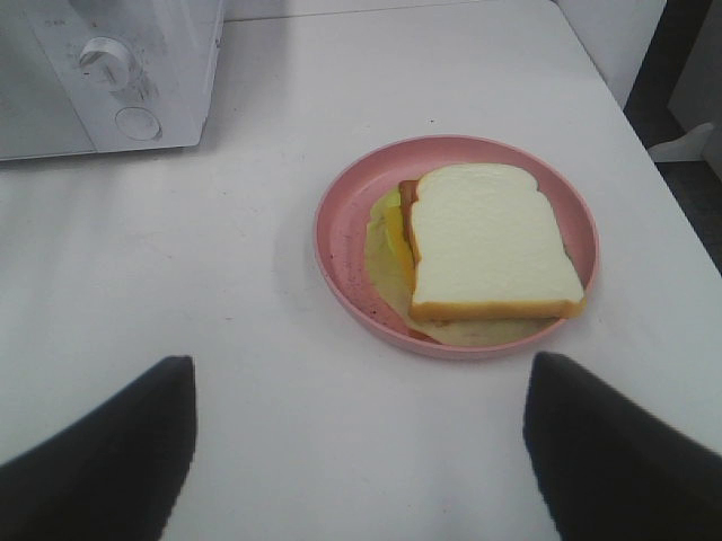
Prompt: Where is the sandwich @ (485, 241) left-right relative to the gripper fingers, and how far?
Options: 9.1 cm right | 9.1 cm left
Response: 9.1 cm right

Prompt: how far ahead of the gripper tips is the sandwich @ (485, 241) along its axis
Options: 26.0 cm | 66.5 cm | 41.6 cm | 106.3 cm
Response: 26.0 cm

